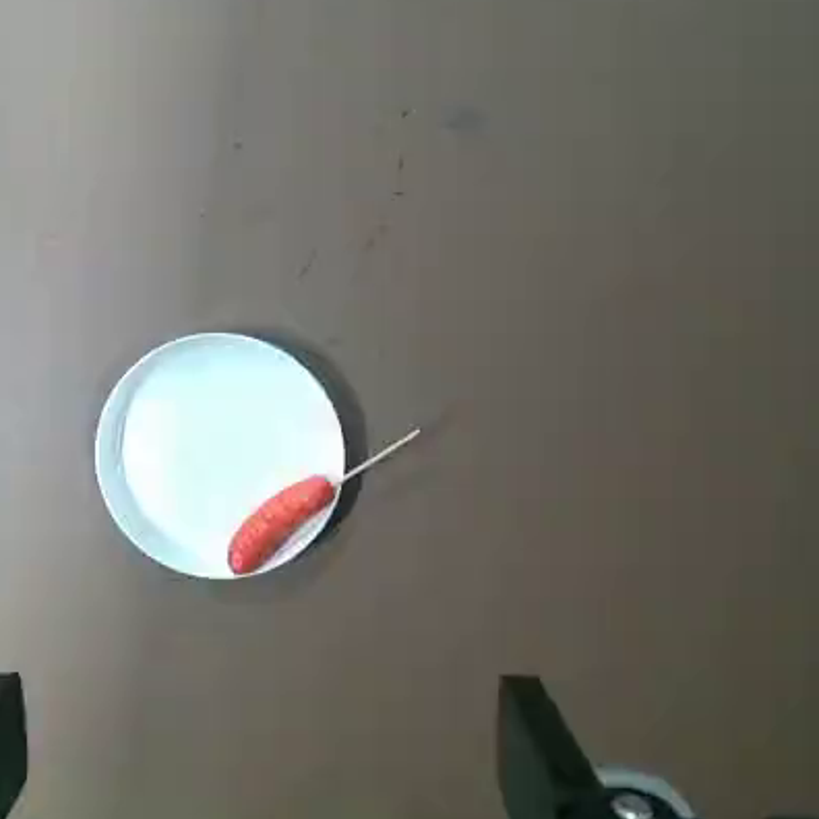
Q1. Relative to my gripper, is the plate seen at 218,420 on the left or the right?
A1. left

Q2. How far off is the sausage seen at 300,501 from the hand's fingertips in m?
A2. 0.421

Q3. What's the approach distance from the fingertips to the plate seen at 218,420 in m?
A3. 0.440

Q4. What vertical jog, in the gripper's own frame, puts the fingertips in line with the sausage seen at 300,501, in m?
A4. down: 0.065

